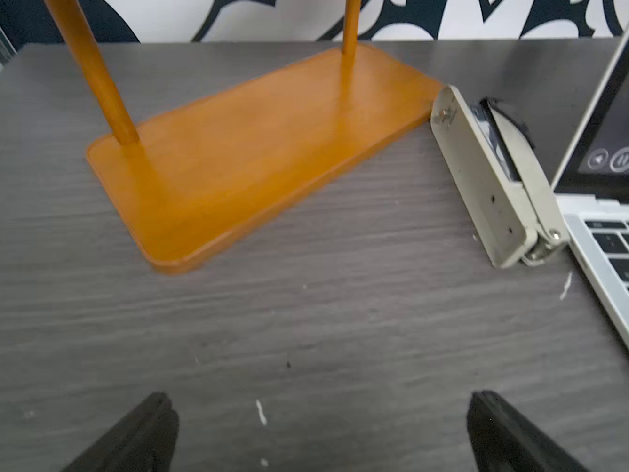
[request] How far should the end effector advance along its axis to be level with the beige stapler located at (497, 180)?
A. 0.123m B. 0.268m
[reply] A.
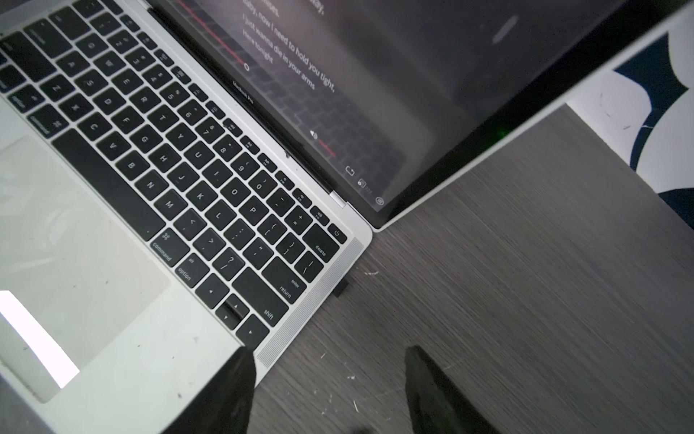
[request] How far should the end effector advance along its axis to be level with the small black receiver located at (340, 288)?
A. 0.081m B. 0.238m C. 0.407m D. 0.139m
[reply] A.
